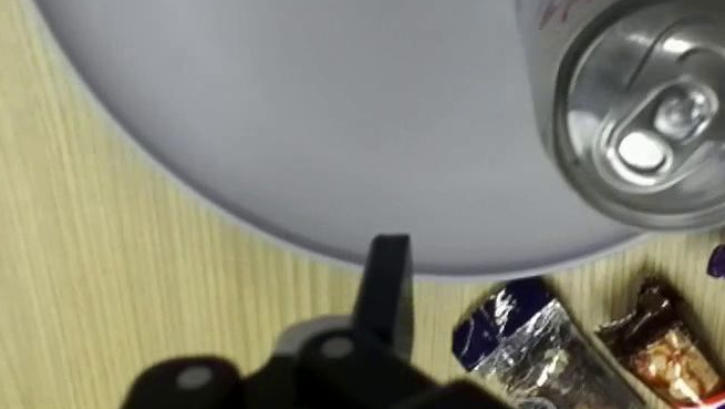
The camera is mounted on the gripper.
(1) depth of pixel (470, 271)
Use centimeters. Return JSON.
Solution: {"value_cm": 28.5}
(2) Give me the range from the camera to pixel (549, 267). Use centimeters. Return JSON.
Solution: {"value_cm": 27.7}
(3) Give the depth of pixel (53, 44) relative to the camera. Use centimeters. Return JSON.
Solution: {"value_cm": 27.1}
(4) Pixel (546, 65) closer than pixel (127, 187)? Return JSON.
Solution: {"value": true}
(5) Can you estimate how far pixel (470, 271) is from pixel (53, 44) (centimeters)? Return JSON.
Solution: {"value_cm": 15.5}
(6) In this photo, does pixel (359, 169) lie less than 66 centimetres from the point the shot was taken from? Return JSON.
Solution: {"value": true}
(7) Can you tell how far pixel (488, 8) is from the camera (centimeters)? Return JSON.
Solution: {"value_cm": 25.4}
